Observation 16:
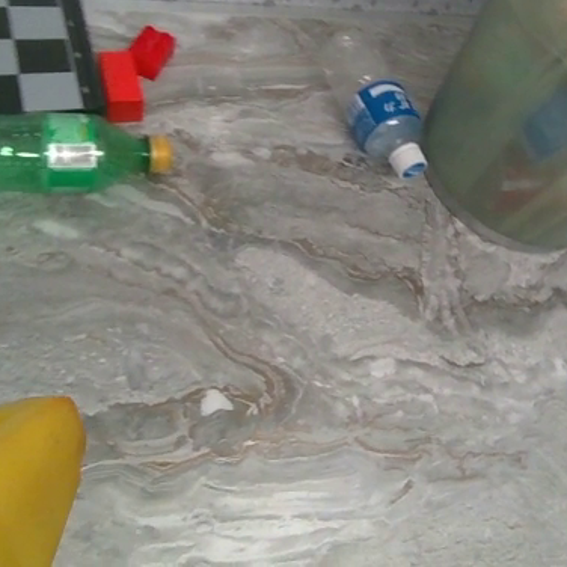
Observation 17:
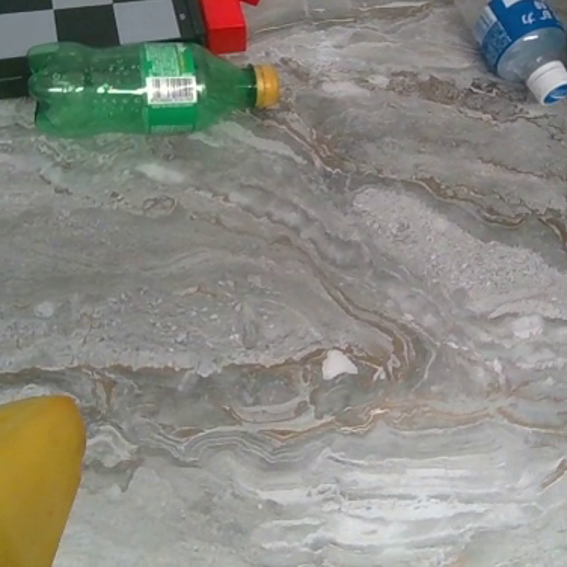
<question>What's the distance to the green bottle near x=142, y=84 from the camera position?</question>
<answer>377mm</answer>
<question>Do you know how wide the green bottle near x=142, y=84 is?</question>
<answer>59mm</answer>
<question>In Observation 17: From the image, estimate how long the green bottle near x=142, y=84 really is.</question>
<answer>158mm</answer>
